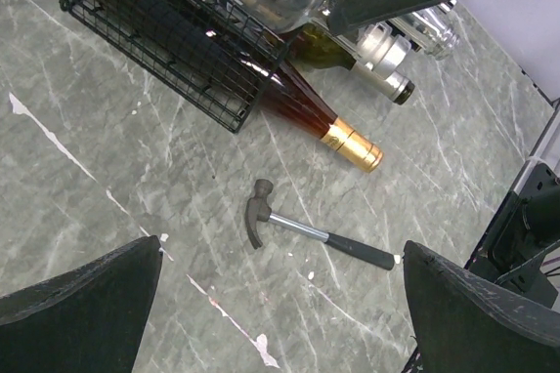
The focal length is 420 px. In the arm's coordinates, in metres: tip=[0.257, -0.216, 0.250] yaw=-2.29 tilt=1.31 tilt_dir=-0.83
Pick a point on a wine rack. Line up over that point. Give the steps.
Wine rack: pixel (228, 103)
Where the gripper would land: (180, 322)
Error right in the picture ≈ 0.021 m
Error up in the picture ≈ 0.216 m
Picture right, in the arm's axes = (cos(yaw), sin(yaw)) = (cos(-2.29), sin(-2.29)) = (-0.659, -0.752)
Picture up, in the arm's axes = (-sin(yaw), cos(yaw)) = (0.752, -0.659)
Move = error right * picture right + error up * picture up = 0.021 * (-0.659, -0.752) + 0.216 * (0.752, -0.659) = (0.149, -0.158) m
Goal = tip + move = (0.257, -0.216) + (0.149, -0.158) = (0.406, -0.374) m
Length of the move = sqrt(0.149^2 + (-0.158)^2) = 0.217 m
Lined up already (within 0.02 m)? 0.217 >= 0.02, so no
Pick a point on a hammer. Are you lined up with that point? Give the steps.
Hammer: pixel (375, 256)
Where the gripper would land: (180, 322)
Error right in the picture ≈ 0.189 m
Error up in the picture ≈ 0.076 m
Picture right, in the arm's axes = (cos(yaw), sin(yaw)) = (cos(-2.29), sin(-2.29)) = (-0.659, -0.752)
Picture up, in the arm's axes = (-sin(yaw), cos(yaw)) = (0.752, -0.659)
Move = error right * picture right + error up * picture up = 0.189 * (-0.659, -0.752) + 0.076 * (0.752, -0.659) = (-0.067, -0.192) m
Goal = tip + move = (0.257, -0.216) + (-0.067, -0.192) = (0.190, -0.408) m
Length of the move = sqrt((-0.067)^2 + (-0.192)^2) = 0.203 m
Lined up (within 0.02 m)? 0.203 >= 0.02, so no
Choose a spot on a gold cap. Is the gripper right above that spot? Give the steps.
Gold cap: pixel (343, 139)
Where the gripper would land: (180, 322)
Error right in the picture ≈ 0.129 m
Error up in the picture ≈ 0.176 m
Picture right, in the arm's axes = (cos(yaw), sin(yaw)) = (cos(-2.29), sin(-2.29)) = (-0.659, -0.752)
Picture up, in the arm's axes = (-sin(yaw), cos(yaw)) = (0.752, -0.659)
Move = error right * picture right + error up * picture up = 0.129 * (-0.659, -0.752) + 0.176 * (0.752, -0.659) = (0.047, -0.213) m
Goal = tip + move = (0.257, -0.216) + (0.047, -0.213) = (0.304, -0.429) m
Length of the move = sqrt(0.047^2 + (-0.213)^2) = 0.218 m
Lined up (within 0.02 m)? 0.218 >= 0.02, so no
